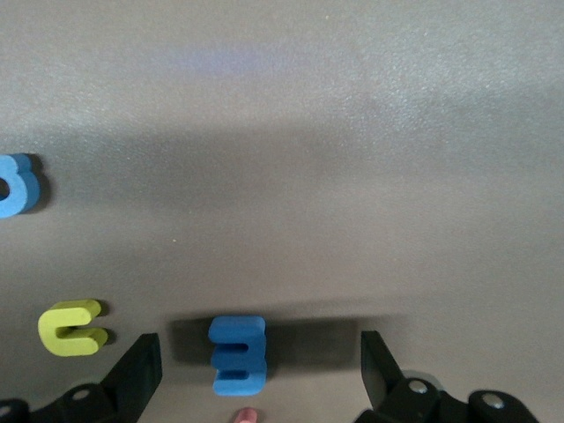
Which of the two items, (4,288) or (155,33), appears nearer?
(155,33)

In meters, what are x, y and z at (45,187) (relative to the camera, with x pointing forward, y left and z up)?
(0.137, 0.097, 0.010)

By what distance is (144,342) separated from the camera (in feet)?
0.451

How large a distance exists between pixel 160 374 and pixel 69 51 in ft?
0.444

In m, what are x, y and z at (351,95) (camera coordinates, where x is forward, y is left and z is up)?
(0.128, -0.025, 0.044)

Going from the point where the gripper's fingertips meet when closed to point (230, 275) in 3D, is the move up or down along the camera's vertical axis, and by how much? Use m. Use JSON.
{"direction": "up", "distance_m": 0.033}

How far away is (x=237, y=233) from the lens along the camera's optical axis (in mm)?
142

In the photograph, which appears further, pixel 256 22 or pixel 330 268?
pixel 330 268

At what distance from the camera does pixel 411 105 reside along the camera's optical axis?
129 mm

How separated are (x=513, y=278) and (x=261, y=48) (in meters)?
0.141

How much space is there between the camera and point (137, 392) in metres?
0.125

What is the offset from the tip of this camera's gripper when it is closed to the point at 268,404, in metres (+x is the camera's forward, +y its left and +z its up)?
(0.000, -0.003, -0.033)

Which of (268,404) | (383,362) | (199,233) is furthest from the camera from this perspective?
(268,404)

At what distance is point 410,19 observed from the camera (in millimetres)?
122

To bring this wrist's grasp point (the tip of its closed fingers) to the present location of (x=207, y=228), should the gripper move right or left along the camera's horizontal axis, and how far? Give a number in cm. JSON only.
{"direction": "left", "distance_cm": 2.1}

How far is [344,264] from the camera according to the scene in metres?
0.145

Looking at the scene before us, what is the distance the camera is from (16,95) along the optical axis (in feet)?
0.422

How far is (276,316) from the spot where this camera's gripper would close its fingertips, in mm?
20

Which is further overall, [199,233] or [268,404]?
[268,404]

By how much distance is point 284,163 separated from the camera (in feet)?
0.441

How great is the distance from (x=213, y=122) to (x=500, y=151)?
0.369ft

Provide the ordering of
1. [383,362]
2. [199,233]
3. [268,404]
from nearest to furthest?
[383,362], [199,233], [268,404]

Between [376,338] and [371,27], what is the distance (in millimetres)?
119

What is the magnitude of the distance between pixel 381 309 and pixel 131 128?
0.128 m

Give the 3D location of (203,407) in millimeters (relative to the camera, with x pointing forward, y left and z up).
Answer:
(164, 39, -94)

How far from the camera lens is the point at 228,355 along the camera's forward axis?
0.148 m

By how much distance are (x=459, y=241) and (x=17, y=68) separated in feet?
0.610
